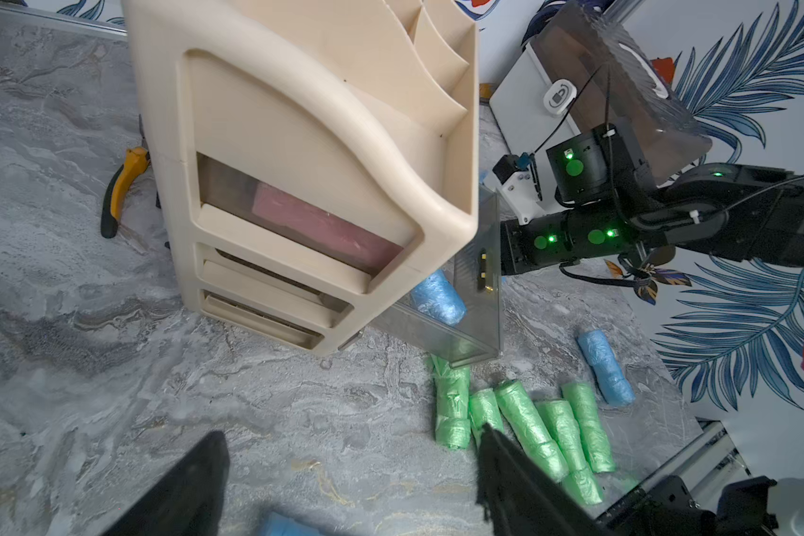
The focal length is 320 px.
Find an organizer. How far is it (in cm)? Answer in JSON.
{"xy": [308, 105], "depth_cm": 11.3}
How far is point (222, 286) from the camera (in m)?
0.256
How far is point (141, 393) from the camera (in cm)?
28.0
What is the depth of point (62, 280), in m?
0.293
